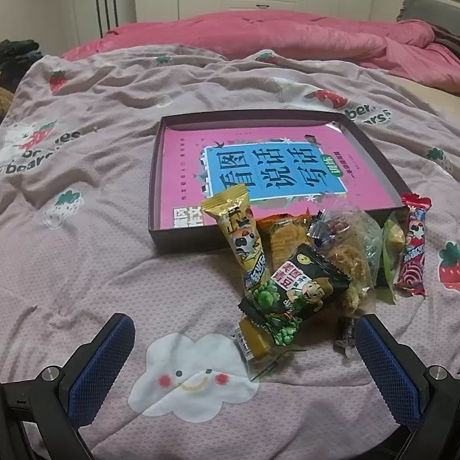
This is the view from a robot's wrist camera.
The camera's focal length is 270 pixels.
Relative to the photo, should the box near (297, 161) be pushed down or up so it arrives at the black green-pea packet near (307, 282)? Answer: down
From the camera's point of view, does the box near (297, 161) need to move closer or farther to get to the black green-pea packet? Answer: closer
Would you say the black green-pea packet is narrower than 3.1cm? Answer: No
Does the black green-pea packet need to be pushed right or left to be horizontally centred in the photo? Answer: left
